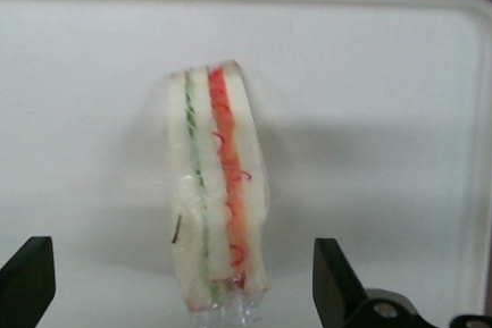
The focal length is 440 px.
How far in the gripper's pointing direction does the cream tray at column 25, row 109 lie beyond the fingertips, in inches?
5.5 in more.
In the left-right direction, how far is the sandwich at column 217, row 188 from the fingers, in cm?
Estimate: 1.1 cm to the right.
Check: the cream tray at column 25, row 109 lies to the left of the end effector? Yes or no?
Yes
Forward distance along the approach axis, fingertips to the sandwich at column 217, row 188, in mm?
About 74 mm.
